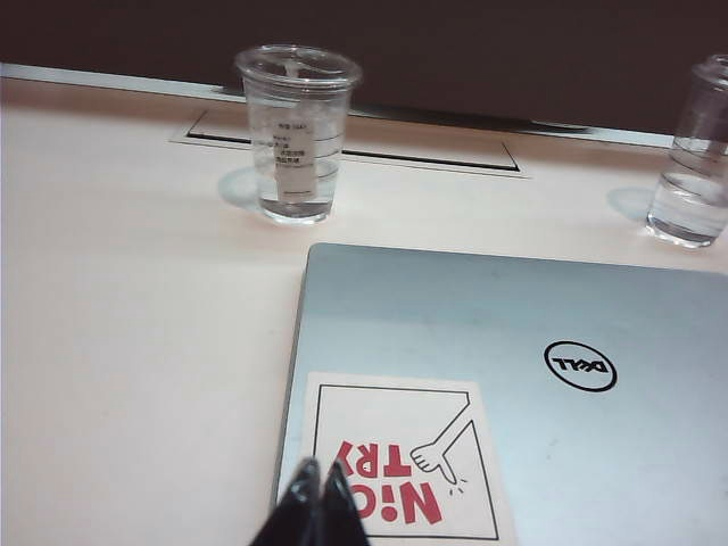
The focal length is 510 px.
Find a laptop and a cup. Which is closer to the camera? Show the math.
Laptop: at (595, 361), depth ~ 30.4 cm
Cup: at (299, 85), depth ~ 36.7 cm
Comparison: 30.4 < 36.7
Closer to the camera: laptop
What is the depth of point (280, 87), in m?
0.367
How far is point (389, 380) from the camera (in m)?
0.273
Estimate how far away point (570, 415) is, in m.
0.267
